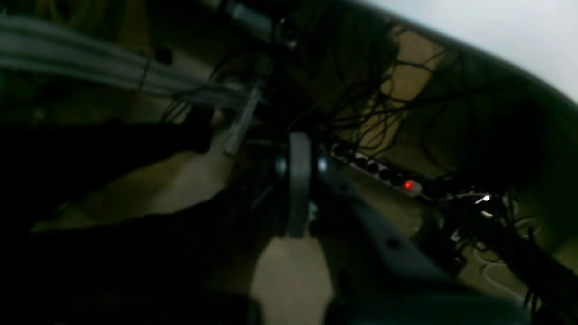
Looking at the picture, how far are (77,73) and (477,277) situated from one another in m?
1.212

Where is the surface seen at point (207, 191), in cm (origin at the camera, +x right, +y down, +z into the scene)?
(-37.6, 11.3, 106.7)

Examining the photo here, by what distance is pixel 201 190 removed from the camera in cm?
107.5

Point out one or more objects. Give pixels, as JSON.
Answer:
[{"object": "power strip", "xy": [383, 174]}]

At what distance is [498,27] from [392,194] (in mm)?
759

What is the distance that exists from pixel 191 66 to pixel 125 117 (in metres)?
0.414

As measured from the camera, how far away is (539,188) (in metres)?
0.744

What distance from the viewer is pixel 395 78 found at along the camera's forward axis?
0.831 meters

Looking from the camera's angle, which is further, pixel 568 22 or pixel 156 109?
pixel 156 109

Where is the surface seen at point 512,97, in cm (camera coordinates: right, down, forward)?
(66.6, -20.6, 73.9)

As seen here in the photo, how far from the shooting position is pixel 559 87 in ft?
0.457

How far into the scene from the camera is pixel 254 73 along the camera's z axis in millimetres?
914

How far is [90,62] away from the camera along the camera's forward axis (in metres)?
0.379

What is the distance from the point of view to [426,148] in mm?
830

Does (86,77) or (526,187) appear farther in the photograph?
(526,187)

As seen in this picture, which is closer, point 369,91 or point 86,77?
point 86,77

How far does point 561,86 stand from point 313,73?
81.7 cm

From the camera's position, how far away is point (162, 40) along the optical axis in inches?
40.89
